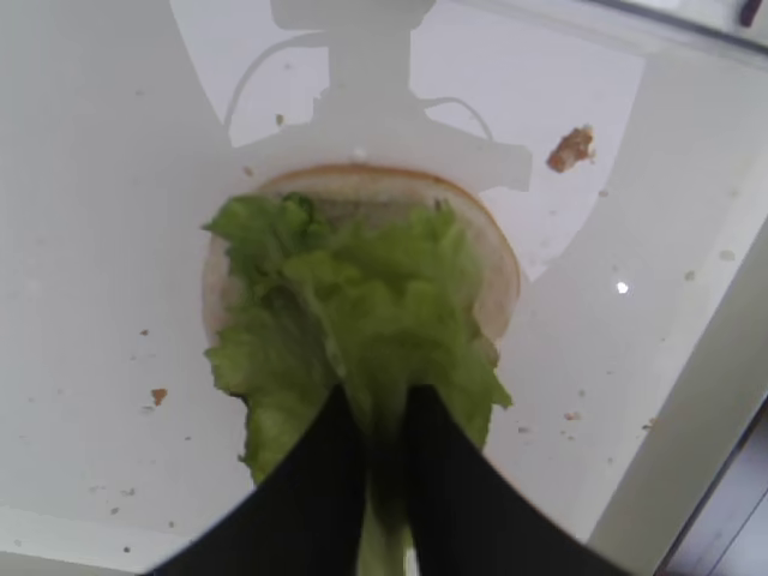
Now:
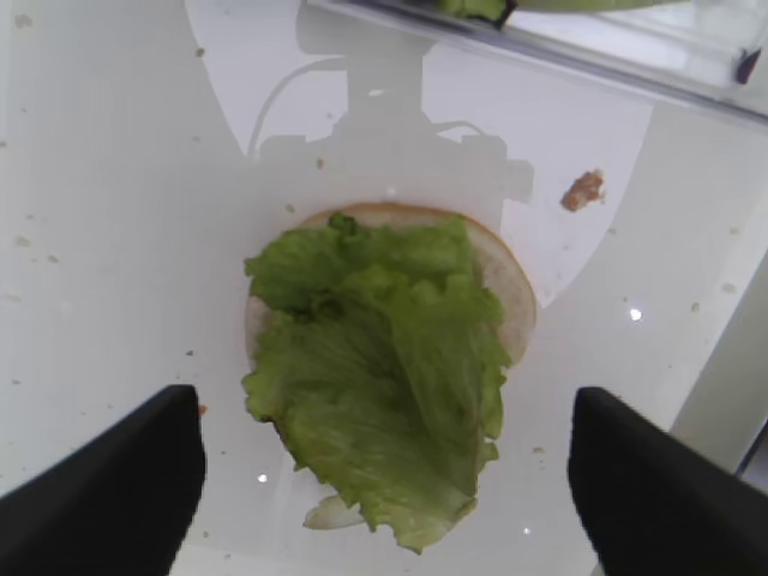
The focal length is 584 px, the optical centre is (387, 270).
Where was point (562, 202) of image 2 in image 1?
[548, 162]
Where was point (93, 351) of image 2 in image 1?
[36, 331]
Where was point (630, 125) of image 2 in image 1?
[623, 75]
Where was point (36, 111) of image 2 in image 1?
out of view
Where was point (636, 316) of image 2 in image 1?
[623, 289]
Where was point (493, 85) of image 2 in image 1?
[472, 30]
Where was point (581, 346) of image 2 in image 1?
[568, 319]
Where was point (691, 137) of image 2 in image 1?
[690, 88]
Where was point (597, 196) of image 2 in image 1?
[586, 155]
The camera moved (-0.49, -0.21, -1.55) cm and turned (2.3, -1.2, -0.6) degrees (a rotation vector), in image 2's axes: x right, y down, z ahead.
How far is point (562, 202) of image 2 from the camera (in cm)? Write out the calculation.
Match in image 1: (548, 162)
Lens distortion: small
With the camera's turn undone = (548, 162) rotated by (-2.3, 1.2, 0.6) degrees = (561, 187)
Parallax in y = 187 - 202 = -15 px
Pixels from centre = 187 - 270 = -83 px
Depth = (focal length * move down - pixels from centre * move ahead) / parallax = (584 * (-0.21) - (-83) * (-1.55)) / (-15) = (-122.64 - 128.65) / (-15) = -251.29 / (-15) = 16.8 cm
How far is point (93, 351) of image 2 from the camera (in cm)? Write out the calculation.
Match in image 1: (36, 331)
Lens distortion: small
With the camera's turn undone = (36, 331) rotated by (-2.3, 1.2, 0.6) degrees = (50, 350)
Parallax in x = 50 - 93 = -43 px
Pixels from centre = 50 - 387 = -337 px
Depth = (focal length * move right - pixels from centre * move ahead) / parallax = (584 * (-0.49) - (-337) * (-1.55)) / (-43) = (-286.16 - 522.35) / (-43) = -808.51 / (-43) = 18.8 cm
